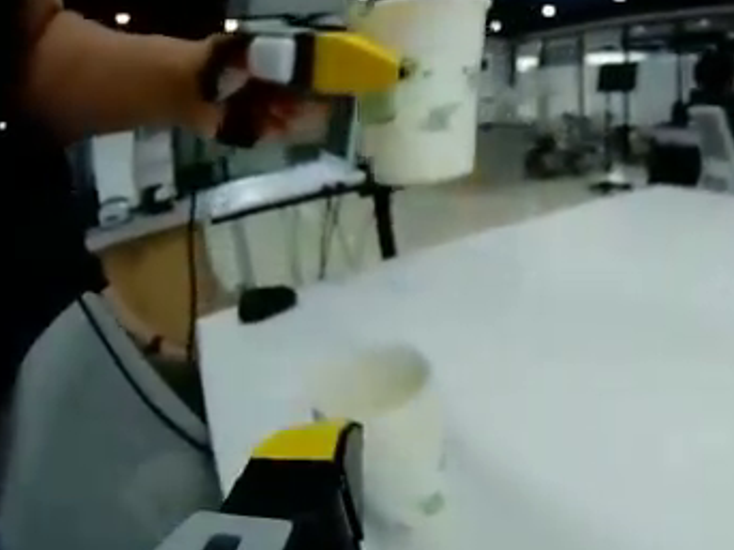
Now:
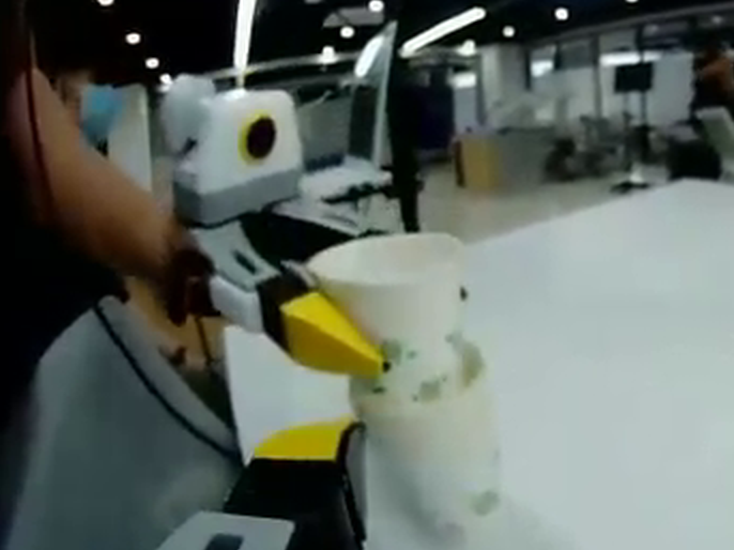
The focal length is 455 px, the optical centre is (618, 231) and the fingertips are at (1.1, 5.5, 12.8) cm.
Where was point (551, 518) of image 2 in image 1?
[537, 515]
